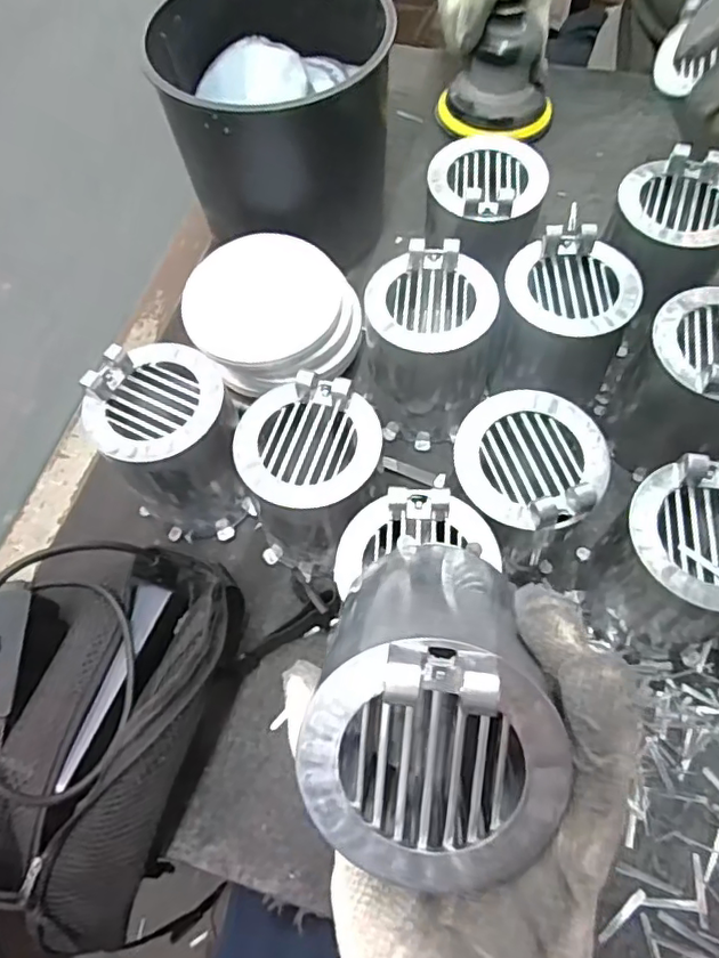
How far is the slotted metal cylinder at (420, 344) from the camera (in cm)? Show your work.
Edge pixels: (453, 239), (417, 450)
True size ≈ 15.5 cm
Size in the image = √((453 − 417)² + (450 − 239)²) = 214 px
Focal length ≈ 650 px
Depth = focal length × true size / size in the image = 650 × 15.5 / 214 = 47.1 cm
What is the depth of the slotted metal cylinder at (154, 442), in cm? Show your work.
Edge pixels: (182, 344), (182, 535)
True size ≈ 13.1 cm
Size in the image = 535 − 344 = 191 px
Depth = focal length × true size / size in the image = 650 × 13.1 / 191 = 44.6 cm
